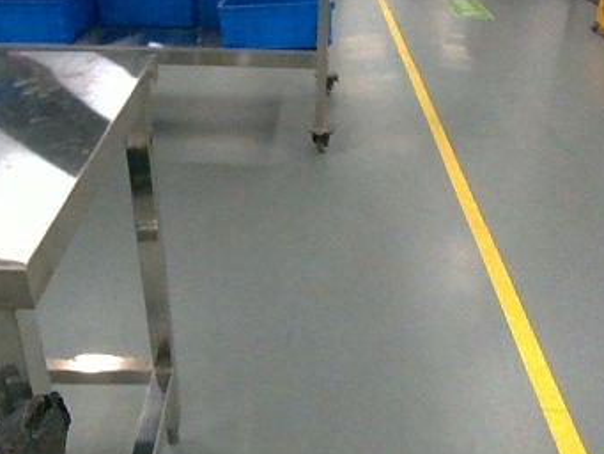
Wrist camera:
Prompt: What's the distance from my viewpoint to the point at (54, 217)? Reply in plain English.
Response: The distance between the lens and the point at (54, 217) is 60.9 cm.

Prompt: What's the distance from my viewpoint to the point at (131, 176)? Reply in plain English.
Response: The distance between the lens and the point at (131, 176) is 108.7 cm.

Prompt: What's the distance from my viewpoint to the point at (539, 451)? Reply in plain English.
Response: The distance between the lens and the point at (539, 451) is 144.3 cm.

Prompt: What's the distance from my viewpoint to the point at (502, 366)? Reply in plain English.
Response: The distance between the lens and the point at (502, 366) is 168.5 cm.

